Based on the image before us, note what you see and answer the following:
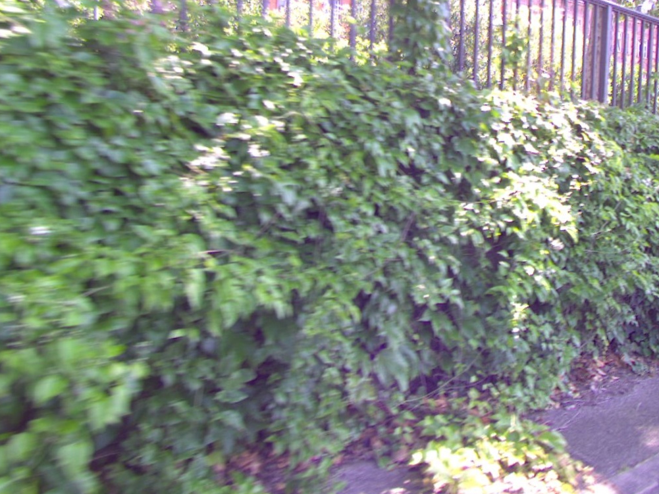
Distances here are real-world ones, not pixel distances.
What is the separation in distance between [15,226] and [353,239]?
1.39m

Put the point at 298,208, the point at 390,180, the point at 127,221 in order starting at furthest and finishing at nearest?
the point at 390,180 > the point at 298,208 > the point at 127,221

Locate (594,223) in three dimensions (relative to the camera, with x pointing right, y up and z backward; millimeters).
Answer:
(1679, 133, -3969)

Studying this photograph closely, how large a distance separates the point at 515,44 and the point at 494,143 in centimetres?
103

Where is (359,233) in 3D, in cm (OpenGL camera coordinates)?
(14, 6, -286)

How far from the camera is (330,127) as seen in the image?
9.22ft

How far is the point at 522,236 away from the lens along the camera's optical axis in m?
3.53

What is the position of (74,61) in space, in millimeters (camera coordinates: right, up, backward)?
(-807, 576, -2162)

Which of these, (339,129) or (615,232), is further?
(615,232)

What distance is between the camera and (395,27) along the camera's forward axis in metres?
3.52

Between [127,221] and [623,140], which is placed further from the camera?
[623,140]

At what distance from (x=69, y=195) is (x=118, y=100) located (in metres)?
0.42

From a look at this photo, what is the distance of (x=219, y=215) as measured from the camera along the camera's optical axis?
2547 millimetres

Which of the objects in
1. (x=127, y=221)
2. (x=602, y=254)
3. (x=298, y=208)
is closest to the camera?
(x=127, y=221)

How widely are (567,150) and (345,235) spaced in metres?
1.87

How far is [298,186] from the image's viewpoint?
106 inches

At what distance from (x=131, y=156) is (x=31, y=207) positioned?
1.40ft

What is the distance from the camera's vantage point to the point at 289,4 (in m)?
3.22

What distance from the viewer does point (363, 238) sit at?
2.91 m

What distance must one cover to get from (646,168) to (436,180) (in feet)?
5.74

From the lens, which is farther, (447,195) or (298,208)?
(447,195)

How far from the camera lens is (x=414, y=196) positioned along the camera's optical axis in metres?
3.04

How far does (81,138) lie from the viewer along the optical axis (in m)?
2.15
